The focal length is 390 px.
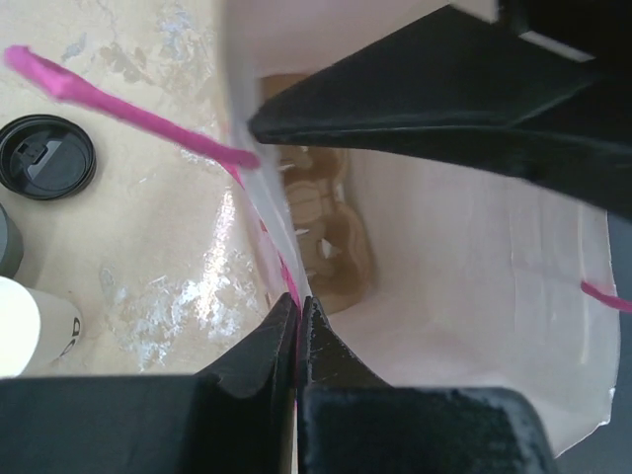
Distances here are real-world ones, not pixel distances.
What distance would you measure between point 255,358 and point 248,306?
0.353 meters

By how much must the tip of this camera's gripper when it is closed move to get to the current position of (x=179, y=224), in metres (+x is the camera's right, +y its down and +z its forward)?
(-0.152, -0.042, 0.282)

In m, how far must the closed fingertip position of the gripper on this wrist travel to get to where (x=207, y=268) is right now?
0.304

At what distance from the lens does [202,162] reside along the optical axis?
0.448 metres

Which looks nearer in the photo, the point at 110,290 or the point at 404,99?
the point at 404,99

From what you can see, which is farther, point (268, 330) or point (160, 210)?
point (160, 210)

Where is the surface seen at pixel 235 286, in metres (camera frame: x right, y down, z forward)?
(-0.097, 0.052, 0.429)

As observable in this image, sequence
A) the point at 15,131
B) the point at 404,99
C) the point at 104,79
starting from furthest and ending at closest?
the point at 104,79, the point at 15,131, the point at 404,99

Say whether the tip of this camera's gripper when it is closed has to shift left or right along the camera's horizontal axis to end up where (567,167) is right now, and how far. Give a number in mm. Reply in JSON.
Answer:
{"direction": "right", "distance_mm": 62}

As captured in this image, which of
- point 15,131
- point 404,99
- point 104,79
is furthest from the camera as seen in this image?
point 104,79

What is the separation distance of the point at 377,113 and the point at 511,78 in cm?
3.1

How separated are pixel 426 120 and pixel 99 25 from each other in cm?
52.1

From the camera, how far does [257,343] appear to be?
0.095 meters

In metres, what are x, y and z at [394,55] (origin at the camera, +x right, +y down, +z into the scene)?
(0.020, -0.051, 0.107)

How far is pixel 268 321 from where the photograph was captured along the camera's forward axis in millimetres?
112

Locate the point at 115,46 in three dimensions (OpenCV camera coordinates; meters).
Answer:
(-0.248, -0.231, 0.455)

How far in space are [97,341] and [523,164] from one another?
433mm

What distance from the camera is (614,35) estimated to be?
0.081 m

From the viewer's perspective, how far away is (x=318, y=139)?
0.108 metres

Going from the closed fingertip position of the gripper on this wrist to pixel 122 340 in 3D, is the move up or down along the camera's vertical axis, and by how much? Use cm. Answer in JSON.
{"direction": "down", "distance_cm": 8.0}

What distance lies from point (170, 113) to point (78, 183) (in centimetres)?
12.9

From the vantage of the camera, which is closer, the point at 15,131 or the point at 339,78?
the point at 339,78

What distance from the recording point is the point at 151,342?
0.404 metres

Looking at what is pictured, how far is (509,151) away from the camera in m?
0.088

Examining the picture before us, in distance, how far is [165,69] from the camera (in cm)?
46.0

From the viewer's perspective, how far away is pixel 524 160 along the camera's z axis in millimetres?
88

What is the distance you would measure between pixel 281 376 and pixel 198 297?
14.57 inches
